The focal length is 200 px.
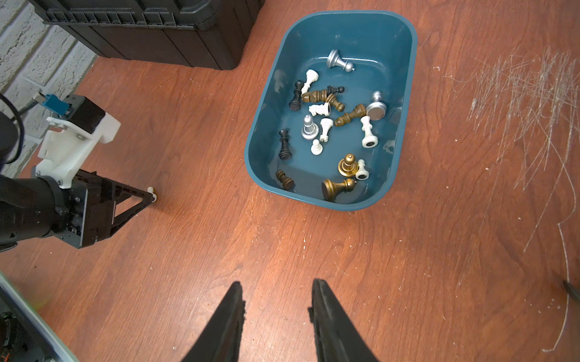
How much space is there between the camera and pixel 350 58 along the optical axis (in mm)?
315

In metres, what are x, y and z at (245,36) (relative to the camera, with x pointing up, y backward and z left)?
(0.249, -0.381, 0.068)

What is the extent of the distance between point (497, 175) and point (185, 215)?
40.6 centimetres

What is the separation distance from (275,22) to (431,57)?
274 millimetres

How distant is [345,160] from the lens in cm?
25.1

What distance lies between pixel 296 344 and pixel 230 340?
0.671 feet

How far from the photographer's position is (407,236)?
235 millimetres

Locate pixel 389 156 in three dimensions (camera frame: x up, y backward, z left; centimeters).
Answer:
(2.3, -21.4, -11.3)

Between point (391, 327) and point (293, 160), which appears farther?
point (293, 160)

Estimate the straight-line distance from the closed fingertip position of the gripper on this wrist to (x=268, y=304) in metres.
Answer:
0.18

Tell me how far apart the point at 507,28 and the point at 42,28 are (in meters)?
0.91

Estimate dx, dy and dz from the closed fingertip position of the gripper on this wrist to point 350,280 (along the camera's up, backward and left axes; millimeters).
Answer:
(-59, -140, -78)

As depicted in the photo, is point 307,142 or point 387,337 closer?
point 387,337

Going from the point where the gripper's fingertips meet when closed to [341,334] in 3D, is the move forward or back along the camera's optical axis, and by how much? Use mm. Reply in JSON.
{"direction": "back", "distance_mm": 31}

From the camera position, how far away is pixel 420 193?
24.4 centimetres

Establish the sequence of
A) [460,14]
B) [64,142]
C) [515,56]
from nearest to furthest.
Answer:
[64,142], [515,56], [460,14]

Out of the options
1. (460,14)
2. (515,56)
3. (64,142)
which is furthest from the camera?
(460,14)

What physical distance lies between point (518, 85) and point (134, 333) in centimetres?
58.5

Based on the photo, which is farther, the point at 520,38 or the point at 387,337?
the point at 520,38

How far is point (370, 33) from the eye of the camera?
279 millimetres

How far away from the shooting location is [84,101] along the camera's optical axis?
213mm

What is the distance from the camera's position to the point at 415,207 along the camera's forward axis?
241 millimetres

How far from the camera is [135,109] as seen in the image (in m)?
0.41

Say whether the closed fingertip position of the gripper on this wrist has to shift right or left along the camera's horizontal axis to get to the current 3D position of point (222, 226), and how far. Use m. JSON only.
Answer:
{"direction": "left", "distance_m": 0.086}

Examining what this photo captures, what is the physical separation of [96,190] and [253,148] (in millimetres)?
180

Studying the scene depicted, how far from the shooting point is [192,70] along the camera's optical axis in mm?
406

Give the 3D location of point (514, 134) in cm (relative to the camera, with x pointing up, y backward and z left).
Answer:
(4.9, -24.0, -27.4)
